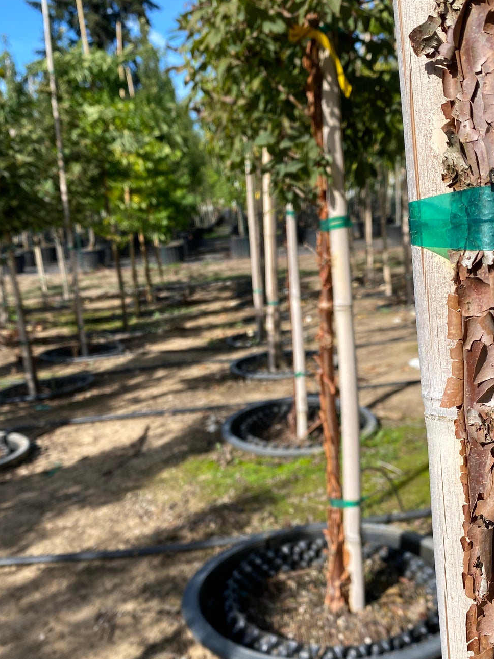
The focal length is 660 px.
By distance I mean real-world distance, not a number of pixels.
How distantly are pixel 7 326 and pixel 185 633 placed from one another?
11.5m

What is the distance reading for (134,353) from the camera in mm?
10458

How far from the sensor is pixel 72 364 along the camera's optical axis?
10299mm

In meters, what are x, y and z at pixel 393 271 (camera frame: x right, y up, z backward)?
(4.17, 1.65, -18.83)

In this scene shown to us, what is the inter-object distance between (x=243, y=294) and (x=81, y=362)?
24.9ft

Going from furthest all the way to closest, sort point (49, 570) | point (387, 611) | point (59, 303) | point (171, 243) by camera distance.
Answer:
point (171, 243)
point (59, 303)
point (49, 570)
point (387, 611)

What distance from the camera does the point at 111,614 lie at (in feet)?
11.5

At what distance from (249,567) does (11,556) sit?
66.4 inches

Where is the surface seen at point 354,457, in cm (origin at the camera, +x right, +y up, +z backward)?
(50, -59, -300)

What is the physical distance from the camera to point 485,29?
0.89 meters

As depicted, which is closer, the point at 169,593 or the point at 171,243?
the point at 169,593

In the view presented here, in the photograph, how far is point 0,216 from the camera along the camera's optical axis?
25.7 ft

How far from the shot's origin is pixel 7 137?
8.08 meters

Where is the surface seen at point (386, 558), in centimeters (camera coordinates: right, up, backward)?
(78, -128, -358)

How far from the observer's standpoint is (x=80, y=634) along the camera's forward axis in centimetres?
336

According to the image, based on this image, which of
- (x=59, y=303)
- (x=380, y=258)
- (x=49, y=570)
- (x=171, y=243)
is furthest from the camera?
(x=171, y=243)

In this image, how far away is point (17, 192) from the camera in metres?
7.89

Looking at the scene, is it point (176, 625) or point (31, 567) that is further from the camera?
point (31, 567)

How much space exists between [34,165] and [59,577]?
5574 mm

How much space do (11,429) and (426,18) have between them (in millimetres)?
6763

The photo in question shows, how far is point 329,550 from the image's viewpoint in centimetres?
316

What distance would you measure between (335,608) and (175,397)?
15.9 feet

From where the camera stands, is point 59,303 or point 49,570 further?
point 59,303
